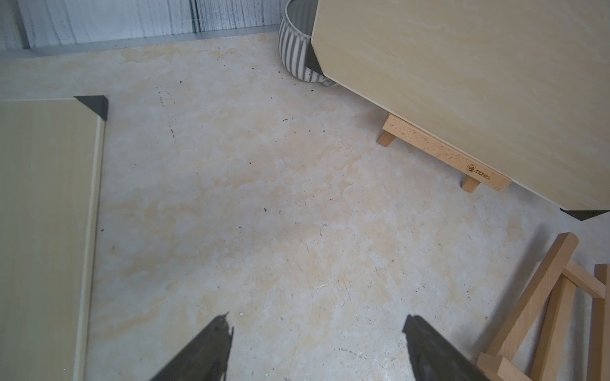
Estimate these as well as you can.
Compute the x-y correction (tool frame, no approach) needed to point the gripper at the striped bowl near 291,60.
Options: left: 30 mm and up: 120 mm | right: 30 mm and up: 120 mm | right: 30 mm and down: 120 mm | left: 30 mm and down: 120 mm
left: 30 mm and up: 120 mm
I need to line up with the small easel near 481,173. How far sideways?
Options: left: 229 mm | right: 229 mm
right: 229 mm
Could you estimate how far the small easel near 481,173 is from the camera?
Options: 287 mm | 543 mm
287 mm
